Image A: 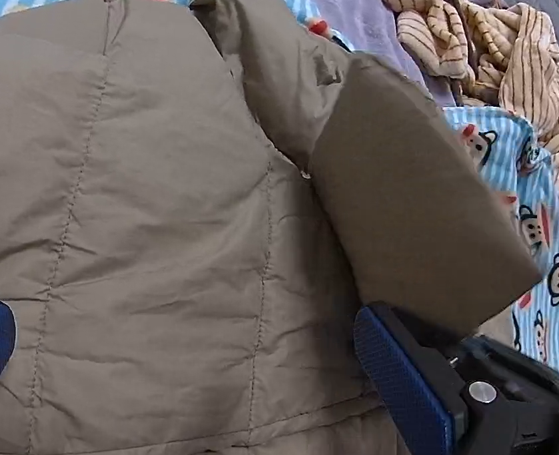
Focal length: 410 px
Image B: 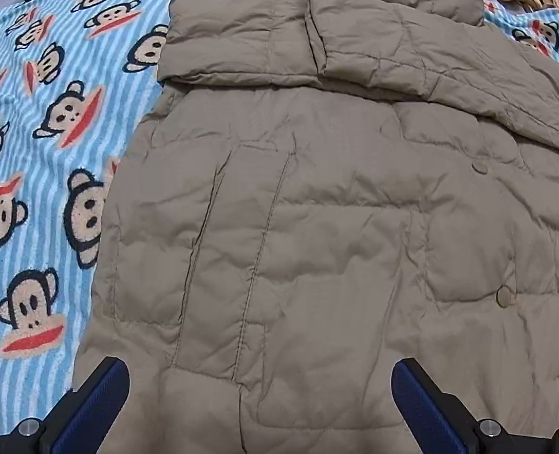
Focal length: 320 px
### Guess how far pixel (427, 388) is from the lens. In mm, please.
From the lens, pixel (427, 388) is about 79 mm away.

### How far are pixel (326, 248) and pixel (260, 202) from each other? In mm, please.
The distance of pixel (326, 248) from pixel (260, 202) is about 47 mm.

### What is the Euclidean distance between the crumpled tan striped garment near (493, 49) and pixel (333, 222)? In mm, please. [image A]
Taking depth into account, the crumpled tan striped garment near (493, 49) and pixel (333, 222) are 601 mm apart.

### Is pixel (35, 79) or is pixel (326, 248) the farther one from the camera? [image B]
Between pixel (35, 79) and pixel (326, 248), the greater distance from the camera belongs to pixel (35, 79).

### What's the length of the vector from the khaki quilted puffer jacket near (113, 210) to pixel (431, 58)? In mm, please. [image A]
The direct distance between the khaki quilted puffer jacket near (113, 210) and pixel (431, 58) works out to 521 mm.

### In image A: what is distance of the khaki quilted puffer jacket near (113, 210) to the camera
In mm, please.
The estimated depth of the khaki quilted puffer jacket near (113, 210) from the camera is 147 mm.

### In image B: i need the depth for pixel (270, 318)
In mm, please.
Along the camera's viewing axis, pixel (270, 318) is 165 mm out.

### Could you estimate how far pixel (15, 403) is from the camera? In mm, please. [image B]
Pixel (15, 403) has a depth from the camera of 146 mm.

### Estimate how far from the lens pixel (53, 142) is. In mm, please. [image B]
From where the picture was taken, pixel (53, 142) is about 234 mm away.

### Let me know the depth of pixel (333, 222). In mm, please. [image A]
The range from the camera to pixel (333, 222) is 217 mm.

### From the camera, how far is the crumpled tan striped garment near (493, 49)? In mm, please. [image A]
The distance from the camera to the crumpled tan striped garment near (493, 49) is 601 mm.

